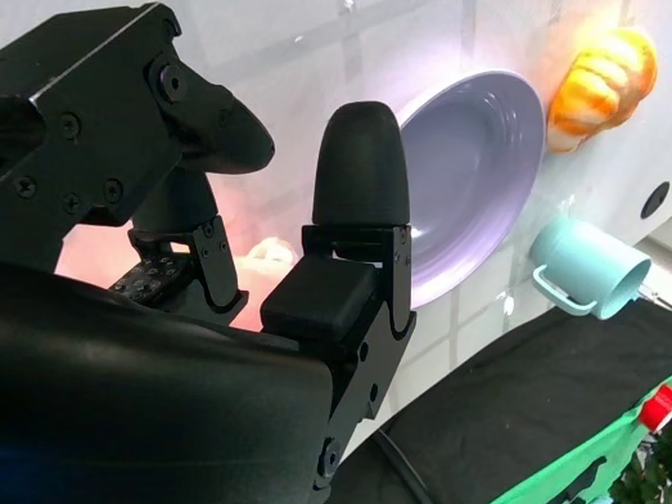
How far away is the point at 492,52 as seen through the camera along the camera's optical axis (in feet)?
1.139

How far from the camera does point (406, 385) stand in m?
0.563

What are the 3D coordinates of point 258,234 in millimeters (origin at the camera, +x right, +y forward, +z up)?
(-48, 315, 11)

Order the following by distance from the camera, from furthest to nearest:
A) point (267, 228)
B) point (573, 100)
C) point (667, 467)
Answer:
point (667, 467) → point (573, 100) → point (267, 228)

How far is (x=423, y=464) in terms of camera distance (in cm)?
83.2

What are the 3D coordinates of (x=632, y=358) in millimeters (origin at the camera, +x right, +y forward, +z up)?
(581, 975, -208)

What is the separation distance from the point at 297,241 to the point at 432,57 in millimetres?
145

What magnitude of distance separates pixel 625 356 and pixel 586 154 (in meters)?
0.642

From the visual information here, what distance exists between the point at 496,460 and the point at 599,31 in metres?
0.684

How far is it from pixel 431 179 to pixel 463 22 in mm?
112

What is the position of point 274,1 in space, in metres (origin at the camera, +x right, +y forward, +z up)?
(-0.029, 0.241, 0.119)

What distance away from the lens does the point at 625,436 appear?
1.046 meters

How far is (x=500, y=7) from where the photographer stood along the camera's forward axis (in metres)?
0.329

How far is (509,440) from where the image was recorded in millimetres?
858

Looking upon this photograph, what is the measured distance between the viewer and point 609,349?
0.986 meters

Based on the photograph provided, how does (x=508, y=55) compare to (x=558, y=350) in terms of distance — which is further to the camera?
(x=558, y=350)

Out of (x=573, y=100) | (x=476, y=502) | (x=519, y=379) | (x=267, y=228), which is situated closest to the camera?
(x=267, y=228)

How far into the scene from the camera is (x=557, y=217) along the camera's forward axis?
545mm

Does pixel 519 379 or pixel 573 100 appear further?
pixel 519 379

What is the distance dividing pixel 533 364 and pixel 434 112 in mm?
760

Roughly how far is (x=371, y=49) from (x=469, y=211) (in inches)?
7.50

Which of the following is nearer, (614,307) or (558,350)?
(614,307)

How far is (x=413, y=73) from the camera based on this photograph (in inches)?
12.49
